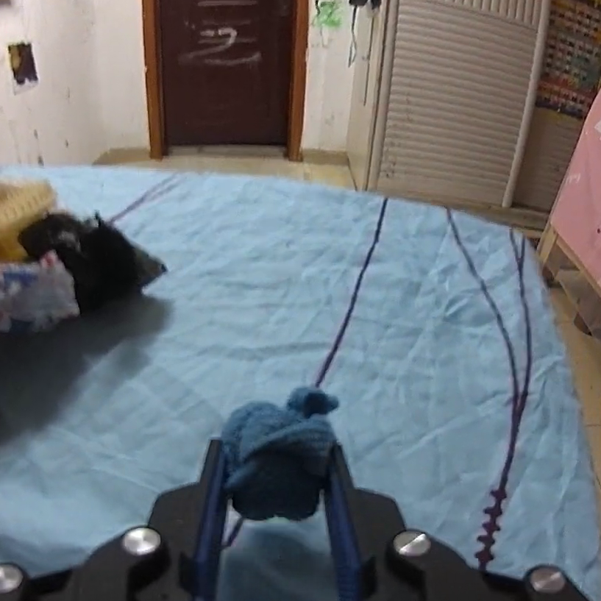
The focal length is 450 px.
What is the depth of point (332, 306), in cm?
21.5
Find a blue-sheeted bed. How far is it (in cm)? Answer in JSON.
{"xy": [340, 300], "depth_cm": 21.8}
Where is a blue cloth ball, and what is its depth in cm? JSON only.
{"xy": [282, 462], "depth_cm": 10.3}
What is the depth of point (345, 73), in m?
2.149
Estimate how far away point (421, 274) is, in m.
0.237
